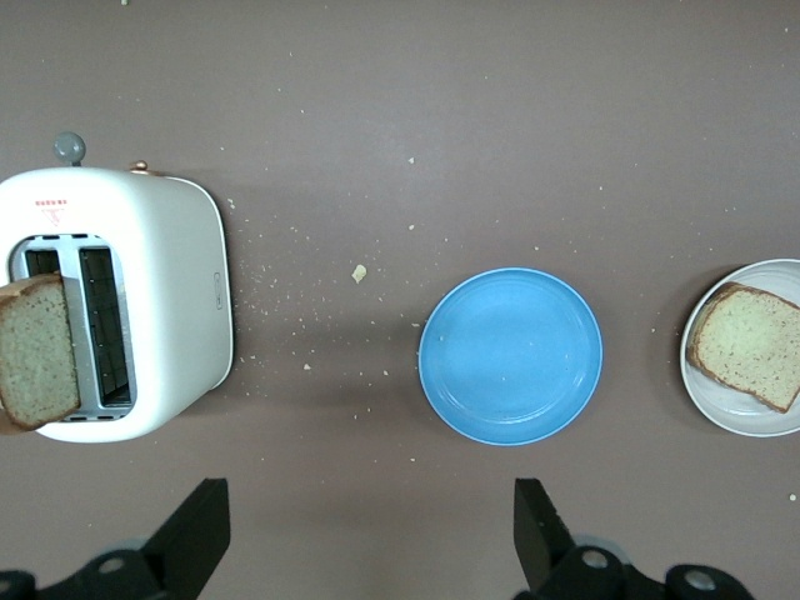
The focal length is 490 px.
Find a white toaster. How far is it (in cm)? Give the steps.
Pixel: (134, 238)
Opposite edges: (103, 169), (130, 438)
Size in pixels = sqrt((130 - 103)^2 + (438 - 169)^2) = 270 px
Real size ≈ 21.3 cm
Distance = focal length * real size / size in pixels = 490 * 21.3 / 270 = 38.7 cm
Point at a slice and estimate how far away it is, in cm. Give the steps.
Pixel: (38, 361)
Opposite edges: (23, 281), (43, 424)
Size in pixels = sqrt((43 - 23)^2 + (424 - 281)^2) = 144 px
Real size ≈ 10.5 cm
Distance = focal length * real size / size in pixels = 490 * 10.5 / 144 = 35.7 cm
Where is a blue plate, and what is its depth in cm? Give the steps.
Pixel: (513, 344)
Opposite edges: (419, 356), (601, 356)
Size in pixels = 601 - 419 = 182 px
Real size ≈ 19.8 cm
Distance = focal length * real size / size in pixels = 490 * 19.8 / 182 = 53.3 cm
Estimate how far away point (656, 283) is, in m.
0.533
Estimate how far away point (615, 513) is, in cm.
57.8
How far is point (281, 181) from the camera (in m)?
0.514
